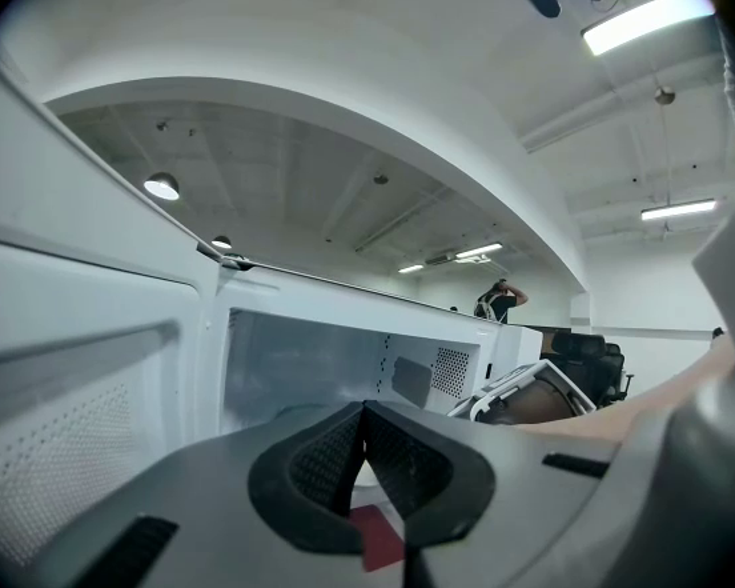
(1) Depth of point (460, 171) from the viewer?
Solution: 128 cm
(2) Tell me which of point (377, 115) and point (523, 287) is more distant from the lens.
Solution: point (523, 287)
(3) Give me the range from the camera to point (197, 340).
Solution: 8 cm
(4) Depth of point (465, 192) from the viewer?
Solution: 148 cm
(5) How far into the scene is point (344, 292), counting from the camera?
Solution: 15 cm
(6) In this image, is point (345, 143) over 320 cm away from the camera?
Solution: no
